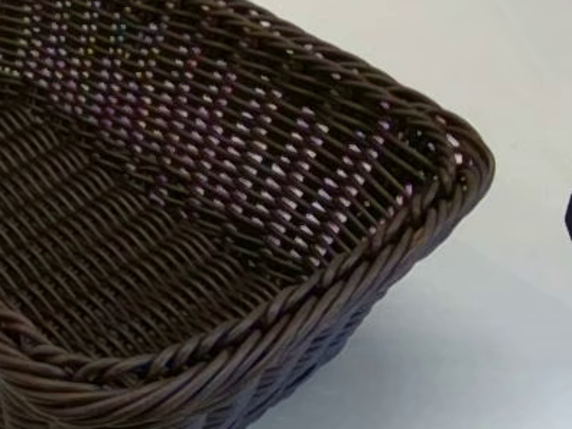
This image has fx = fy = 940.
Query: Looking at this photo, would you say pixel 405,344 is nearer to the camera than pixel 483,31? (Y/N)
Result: Y
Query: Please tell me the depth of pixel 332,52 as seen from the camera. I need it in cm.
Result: 35.3 cm
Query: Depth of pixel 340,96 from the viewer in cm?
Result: 34.3 cm
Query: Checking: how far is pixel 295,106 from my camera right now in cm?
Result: 35.7 cm
